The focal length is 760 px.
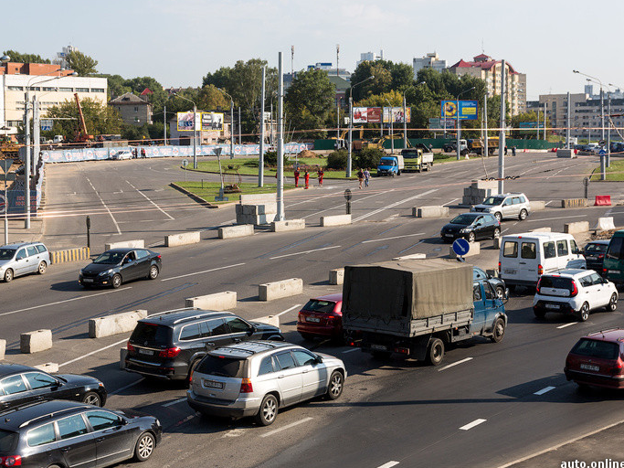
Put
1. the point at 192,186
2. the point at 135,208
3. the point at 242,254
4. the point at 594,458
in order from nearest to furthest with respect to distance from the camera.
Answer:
the point at 594,458, the point at 242,254, the point at 135,208, the point at 192,186

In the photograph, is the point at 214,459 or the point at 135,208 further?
the point at 135,208

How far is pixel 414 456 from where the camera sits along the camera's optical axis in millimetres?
12733

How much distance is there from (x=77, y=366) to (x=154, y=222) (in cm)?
2987

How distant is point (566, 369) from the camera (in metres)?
16.7

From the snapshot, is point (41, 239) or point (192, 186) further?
point (192, 186)

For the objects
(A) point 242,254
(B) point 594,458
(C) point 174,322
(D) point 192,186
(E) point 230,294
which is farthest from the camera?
(D) point 192,186

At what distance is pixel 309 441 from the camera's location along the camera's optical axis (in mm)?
13501

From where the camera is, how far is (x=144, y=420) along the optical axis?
12959mm

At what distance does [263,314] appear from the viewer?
24.9 metres

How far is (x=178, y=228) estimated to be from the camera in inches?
1806

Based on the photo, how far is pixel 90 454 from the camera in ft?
39.1

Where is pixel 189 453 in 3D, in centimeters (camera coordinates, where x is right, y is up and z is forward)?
(-209, -376, 1298)

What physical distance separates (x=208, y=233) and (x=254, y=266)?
10503 millimetres

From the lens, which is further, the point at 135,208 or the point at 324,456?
the point at 135,208

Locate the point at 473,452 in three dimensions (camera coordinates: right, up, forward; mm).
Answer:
(2722, -3685, 12879)

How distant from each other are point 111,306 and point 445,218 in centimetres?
2605

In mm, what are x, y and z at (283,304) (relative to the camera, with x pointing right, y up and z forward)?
(-988, -2467, 26510)

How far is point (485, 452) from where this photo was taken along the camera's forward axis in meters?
12.9

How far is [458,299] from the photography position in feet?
63.8

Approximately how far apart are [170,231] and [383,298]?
92.1 feet

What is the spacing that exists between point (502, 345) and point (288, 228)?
24.1 m

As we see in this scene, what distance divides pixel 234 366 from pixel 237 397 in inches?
22.6
